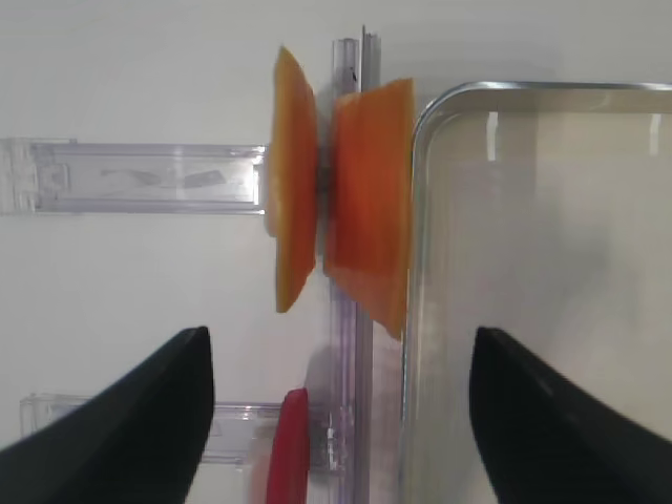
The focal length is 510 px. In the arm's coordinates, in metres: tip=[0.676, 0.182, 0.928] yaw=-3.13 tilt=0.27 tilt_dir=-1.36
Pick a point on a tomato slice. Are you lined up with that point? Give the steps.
Tomato slice: pixel (288, 446)
Going straight down, the gripper lands at: (349, 274)
Error right in the picture: about -0.026 m
Error up in the picture: about -0.076 m
Picture right, in the arm's axes = (cos(yaw), sin(yaw)) = (cos(-3.13), sin(-3.13)) = (-1.000, -0.012)
Picture up, in the arm's axes = (-sin(yaw), cos(yaw)) = (0.012, -1.000)
Move = error right * picture right + error up * picture up = -0.026 * (-1.000, -0.012) + (-0.076) * (0.012, -1.000) = (0.025, 0.076) m
Target = tip + move = (0.676, 0.182) + (0.025, 0.076) = (0.701, 0.258) m
Length of the move = sqrt(0.025^2 + 0.076^2) = 0.080 m
Lined up (within 0.02 m)? 0.080 >= 0.02, so no
